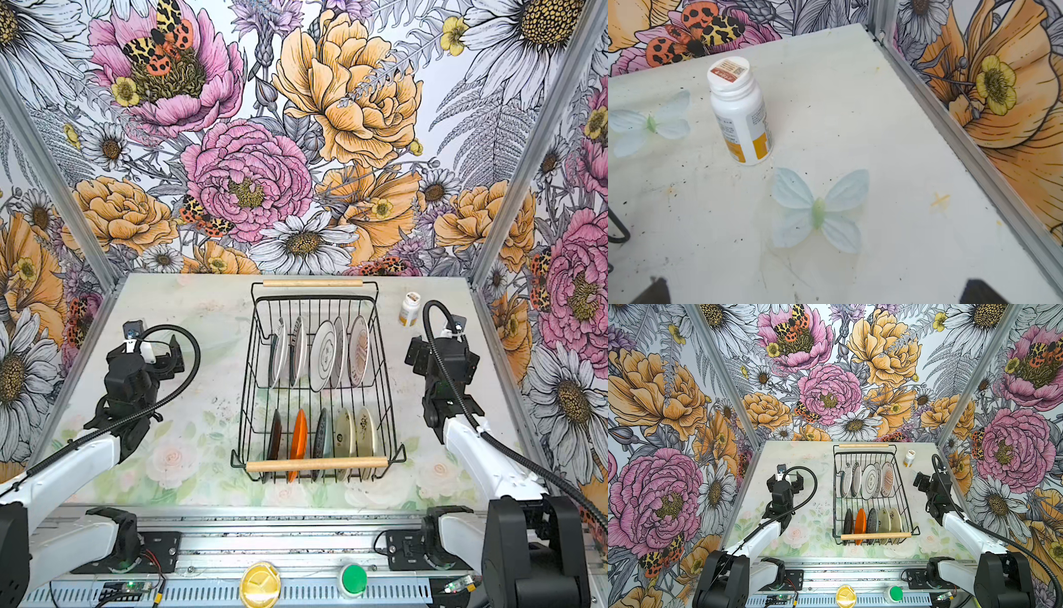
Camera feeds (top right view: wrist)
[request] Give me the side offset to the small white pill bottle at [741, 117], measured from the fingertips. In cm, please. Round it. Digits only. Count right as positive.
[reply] -7
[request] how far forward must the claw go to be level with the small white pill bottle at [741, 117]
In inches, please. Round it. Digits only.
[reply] 8
